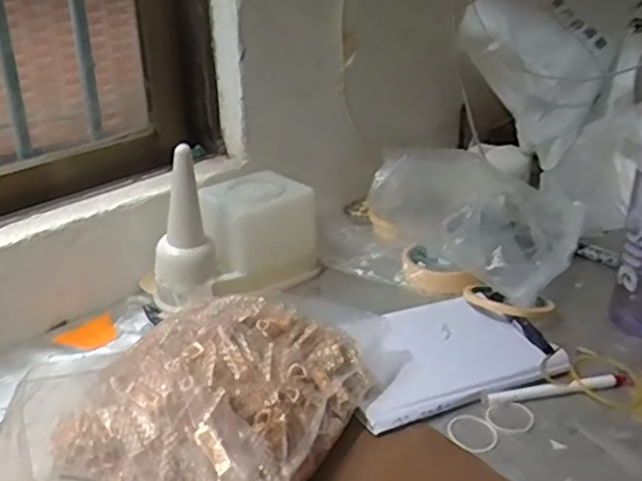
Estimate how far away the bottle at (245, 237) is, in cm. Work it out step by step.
Opposite edges: (182, 143), (182, 305)
Real size across the view ≈ 19.0 cm
Apparent size = 305 - 143 = 162 px
Focal length ≈ 670 px
Distance from the camera = focal length * real size / apparent size = 670 * 19.0 / 162 = 78.6 cm
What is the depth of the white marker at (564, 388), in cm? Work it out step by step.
Opposite edges: (485, 399), (625, 378)
Real size across the view ≈ 12.8 cm
Apparent size = sqrt((625 - 485)^2 + (399 - 378)^2) = 142 px
Distance from the camera = focal length * real size / apparent size = 670 * 12.8 / 142 = 60.4 cm
